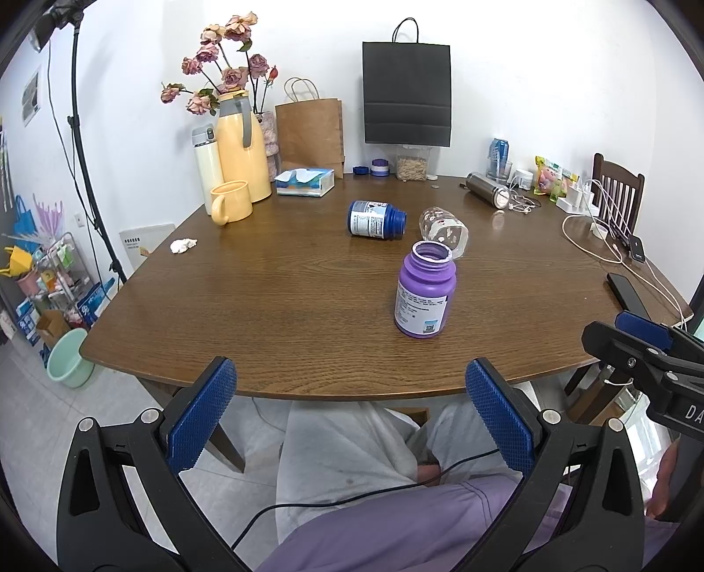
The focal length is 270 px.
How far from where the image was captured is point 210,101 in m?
0.58

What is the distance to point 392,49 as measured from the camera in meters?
0.54

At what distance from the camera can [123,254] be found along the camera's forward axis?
1080mm

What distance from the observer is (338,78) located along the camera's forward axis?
2.216 feet

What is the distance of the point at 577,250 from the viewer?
0.46 m

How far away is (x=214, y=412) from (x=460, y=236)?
1.325ft

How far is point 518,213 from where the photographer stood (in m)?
0.61

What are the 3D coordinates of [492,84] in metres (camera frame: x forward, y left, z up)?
(0.644, -0.480, 0.662)

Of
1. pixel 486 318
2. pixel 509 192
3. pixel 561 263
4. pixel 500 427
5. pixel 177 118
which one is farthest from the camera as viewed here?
pixel 177 118

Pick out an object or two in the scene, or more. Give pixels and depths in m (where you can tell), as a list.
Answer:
- yellow jug [241,152]: 0.575 m
- yellow mug [229,203]: 0.548 m
- brown table [272,299]: 0.358 m
- blue bottle [375,220]: 0.448 m
- clear glass cup [443,232]
- lid [380,168]: 0.824 m

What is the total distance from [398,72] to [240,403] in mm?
1290

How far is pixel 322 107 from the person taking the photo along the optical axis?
696 mm

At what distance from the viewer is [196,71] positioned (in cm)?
51.5

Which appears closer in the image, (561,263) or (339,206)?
(561,263)

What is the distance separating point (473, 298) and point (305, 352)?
0.24 metres

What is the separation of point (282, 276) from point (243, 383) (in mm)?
189

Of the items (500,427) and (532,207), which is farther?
(532,207)

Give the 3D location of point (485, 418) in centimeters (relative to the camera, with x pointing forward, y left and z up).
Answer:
(8.4, -5.1, -5.2)
